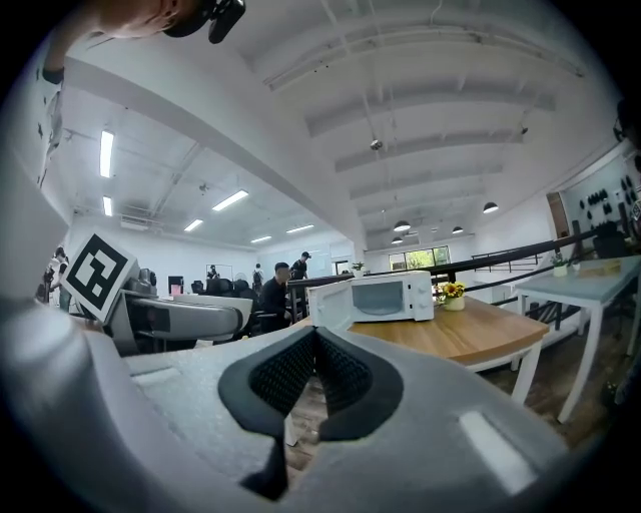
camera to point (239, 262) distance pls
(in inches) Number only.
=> 229.2
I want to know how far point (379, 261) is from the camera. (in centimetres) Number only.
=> 615.5
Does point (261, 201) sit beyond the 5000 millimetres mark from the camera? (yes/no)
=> No
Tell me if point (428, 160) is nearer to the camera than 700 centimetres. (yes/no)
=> Yes
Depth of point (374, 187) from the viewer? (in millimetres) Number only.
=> 4385
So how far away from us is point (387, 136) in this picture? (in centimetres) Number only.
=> 261.8
